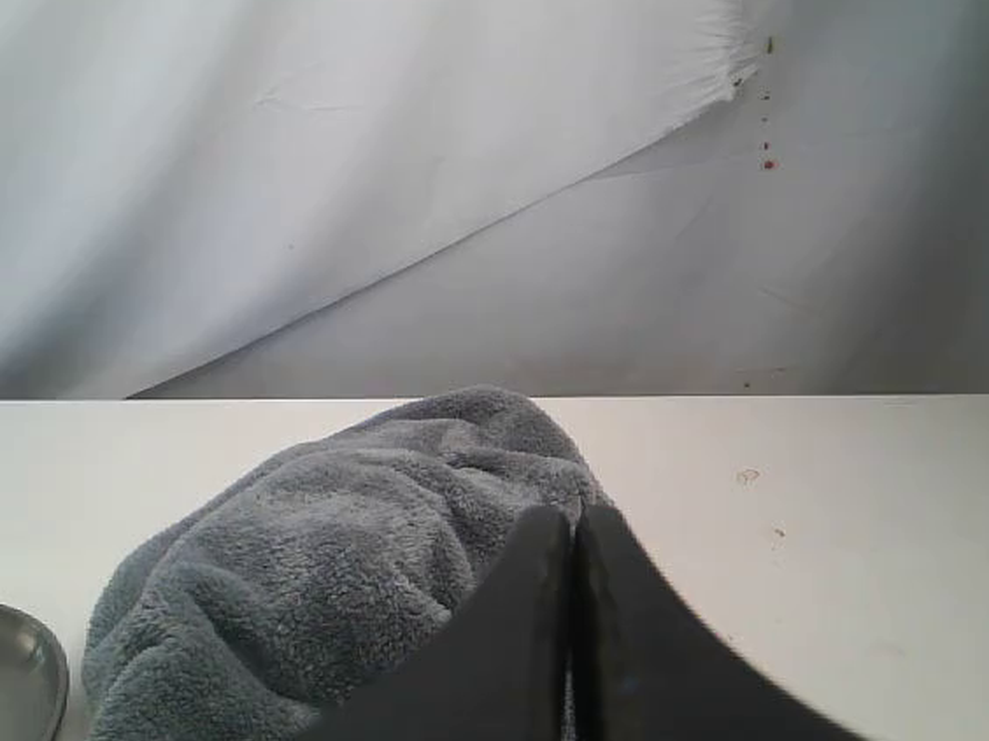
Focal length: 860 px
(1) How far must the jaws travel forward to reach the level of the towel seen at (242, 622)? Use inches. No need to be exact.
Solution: Counting only the direction the gripper points, the towel seen at (242, 622) is ahead of the jaw tips by 7 in.
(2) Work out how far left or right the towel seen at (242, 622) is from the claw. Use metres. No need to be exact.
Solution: The arm's lateral step to align the jaws with the towel seen at (242, 622) is 0.12 m left.
